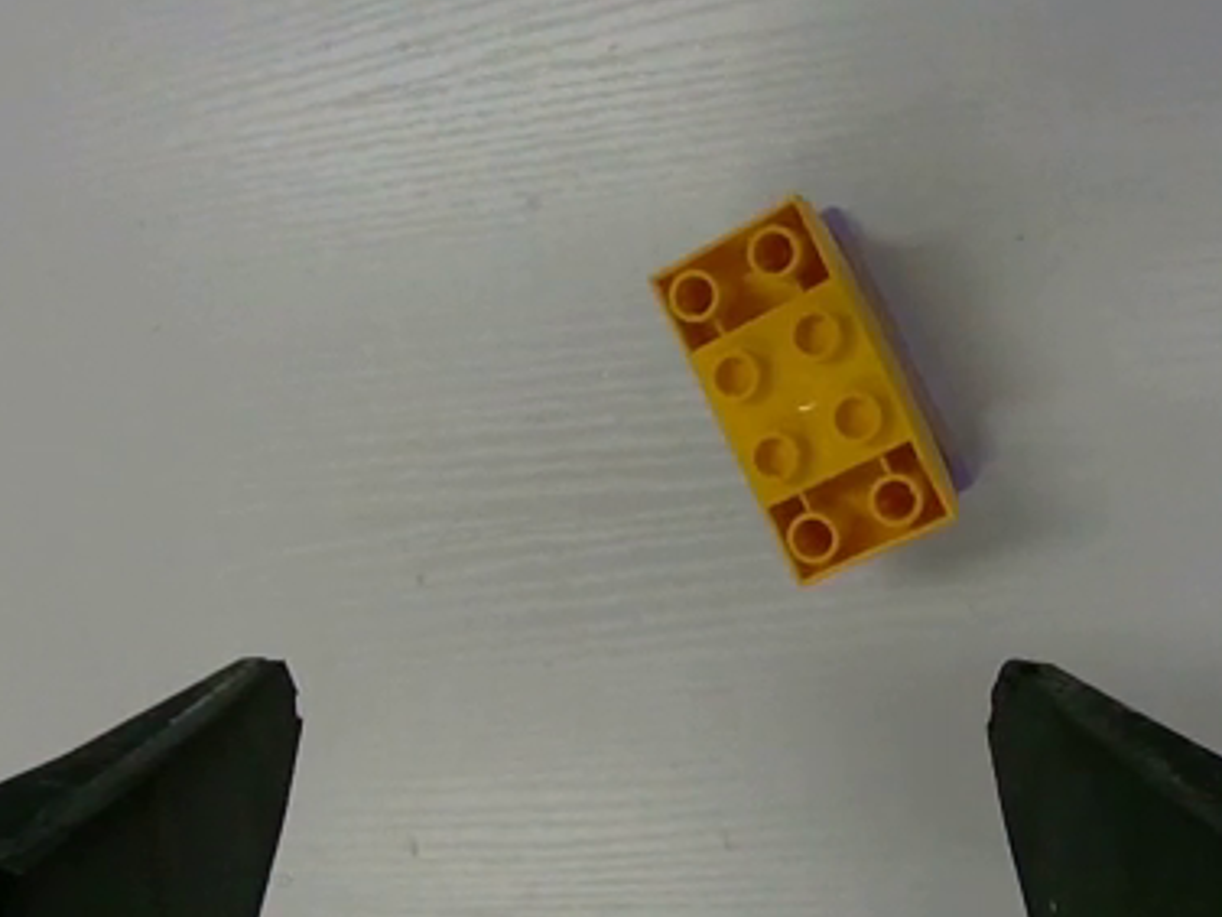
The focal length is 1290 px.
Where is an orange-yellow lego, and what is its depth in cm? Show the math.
Position in the image: (810, 385)
Endpoints: (732, 231), (890, 548)
Size in pixels = sqrt((890 - 732)^2 + (548 - 231)^2) = 354 px
Physical size ≈ 6.3 cm
Distance = focal length * physical size / size in pixels = 1290 * 6.3 / 354 = 23.0 cm
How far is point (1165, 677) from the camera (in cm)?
25.2
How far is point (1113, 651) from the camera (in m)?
0.254
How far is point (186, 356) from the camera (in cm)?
31.0
